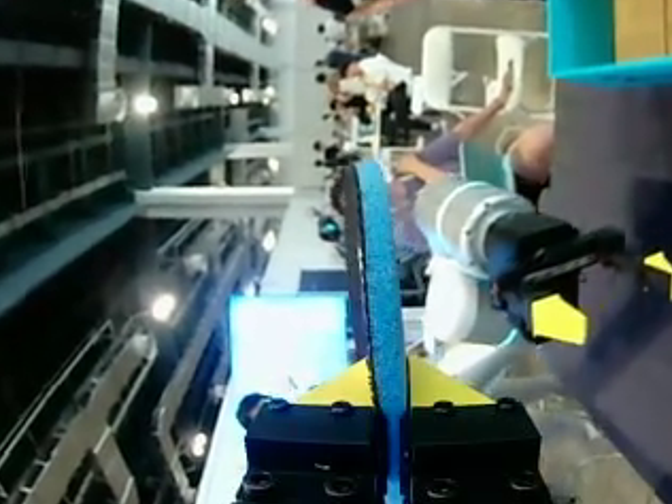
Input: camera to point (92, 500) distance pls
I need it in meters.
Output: 4.205 meters
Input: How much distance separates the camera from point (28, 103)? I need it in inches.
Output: 153.0 inches
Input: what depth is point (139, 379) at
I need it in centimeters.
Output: 524.4 centimeters
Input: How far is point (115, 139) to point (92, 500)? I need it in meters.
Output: 4.626 meters
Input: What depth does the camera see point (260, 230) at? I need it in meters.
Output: 6.973 meters
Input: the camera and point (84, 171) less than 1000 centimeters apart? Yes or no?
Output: Yes
